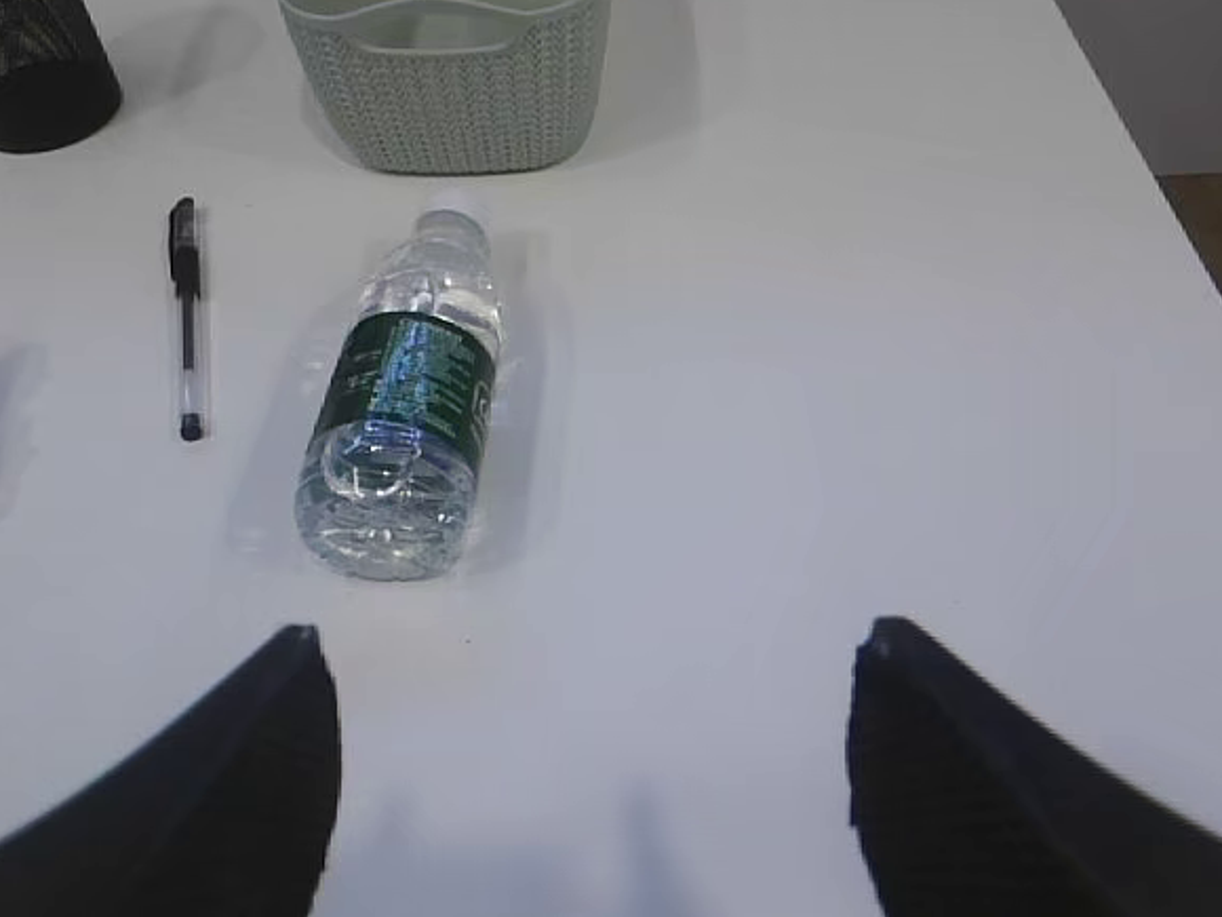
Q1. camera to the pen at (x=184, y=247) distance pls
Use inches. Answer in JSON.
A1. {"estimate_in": 19.2}

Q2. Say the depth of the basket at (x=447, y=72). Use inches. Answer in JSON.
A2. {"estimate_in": 18.3}

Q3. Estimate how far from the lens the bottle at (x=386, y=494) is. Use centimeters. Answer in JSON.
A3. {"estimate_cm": 34.1}

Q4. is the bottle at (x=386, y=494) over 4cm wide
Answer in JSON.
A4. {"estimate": true}

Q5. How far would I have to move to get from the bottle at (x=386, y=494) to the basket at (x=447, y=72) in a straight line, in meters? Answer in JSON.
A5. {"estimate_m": 0.220}

